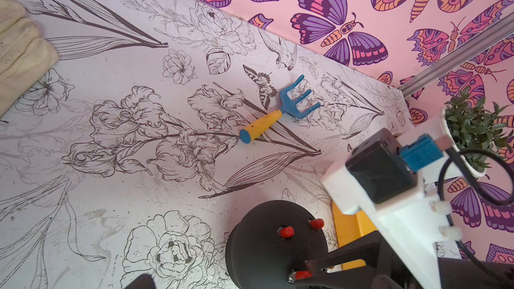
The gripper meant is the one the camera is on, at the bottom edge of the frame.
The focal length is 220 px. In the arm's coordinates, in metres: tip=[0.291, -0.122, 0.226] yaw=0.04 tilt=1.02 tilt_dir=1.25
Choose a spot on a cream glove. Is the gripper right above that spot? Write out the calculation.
Cream glove: at (6, 57)
Spot straight below the gripper: (175, 282)
Error right in the image ≈ -0.221 m
Error up in the image ≈ 0.215 m
Image right, in the arm's axes = (cos(yaw), sin(yaw)) = (cos(0.04), sin(0.04)) = (0.999, 0.040)
Image up, in the arm's axes = (-sin(yaw), cos(yaw)) = (-0.040, 0.999)
Move = error right * image right + error up * image up = -0.221 * (0.999, 0.040) + 0.215 * (-0.040, 0.999) = (-0.229, 0.206) m
New position = tip + move = (0.291, -0.122) + (-0.229, 0.206) = (0.062, 0.084) m
Distance to move = sqrt((-0.229)^2 + 0.206^2) = 0.308 m
Lined up (within 0.02 m)? 0.308 >= 0.02, so no
